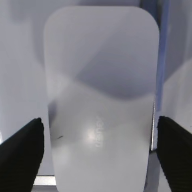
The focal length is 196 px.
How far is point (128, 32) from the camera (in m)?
0.104
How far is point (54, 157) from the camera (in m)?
0.128
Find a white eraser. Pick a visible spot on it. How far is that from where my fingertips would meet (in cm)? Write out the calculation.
Where the fingertips would meet: at (99, 129), depth ≈ 12.1 cm
White eraser: at (101, 92), depth ≈ 11.2 cm
Forward = object depth - fingertip depth = 11.2 - 12.1 = -0.9 cm
Right of the fingertips ≈ 0.1 cm
Down from the fingertips ≈ -2.3 cm
Straight-line distance = √(forward² + right² + down²) = √((-0.9)² + 0.1² + (-2.3)²) = 2.5 cm
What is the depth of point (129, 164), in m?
0.129
